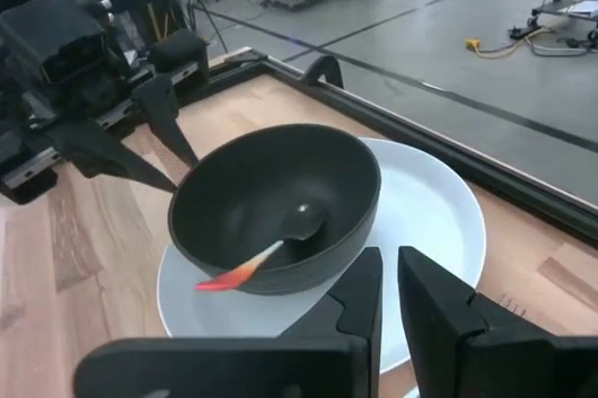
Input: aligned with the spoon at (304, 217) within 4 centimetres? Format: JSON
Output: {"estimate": false}
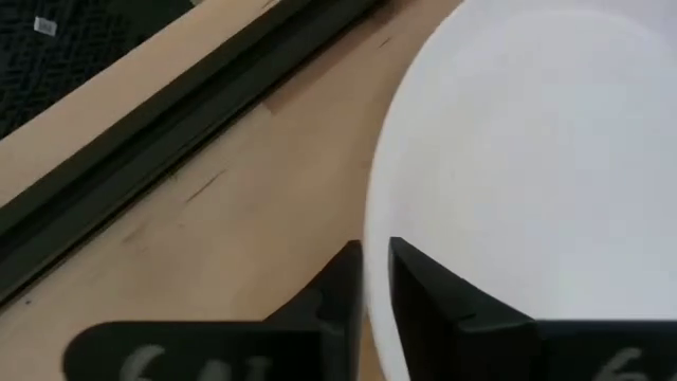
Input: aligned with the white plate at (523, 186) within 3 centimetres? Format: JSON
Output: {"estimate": false}
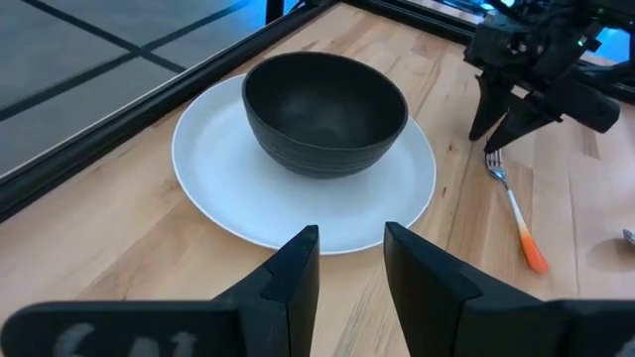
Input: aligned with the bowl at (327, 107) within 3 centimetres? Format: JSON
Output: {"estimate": true}
